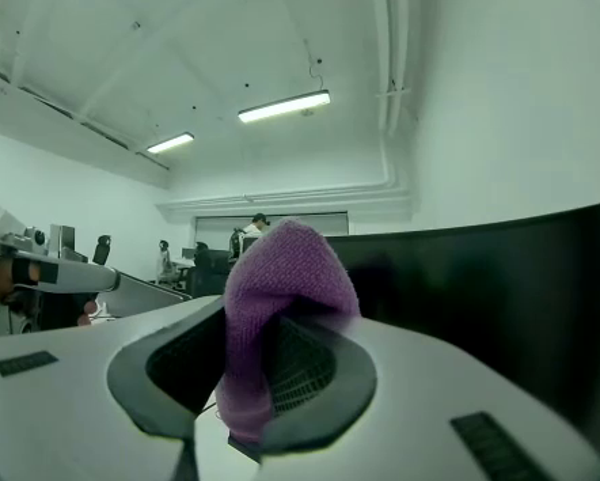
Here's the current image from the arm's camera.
closer one (the surface at x=238, y=212, the purple cloth at x=284, y=290) - The purple cloth at x=284, y=290.
real distance the surface at x=173, y=181 to the purple cloth at x=284, y=290 - 5.84 m.
the surface at x=173, y=181 vs the surface at x=316, y=163 depth delta - 1.04 m.
estimated depth of the surface at x=141, y=133 - 3.19 m.
the surface at x=365, y=200 distance from lens - 3.50 m.
camera depth of the surface at x=67, y=113 - 1.81 m.
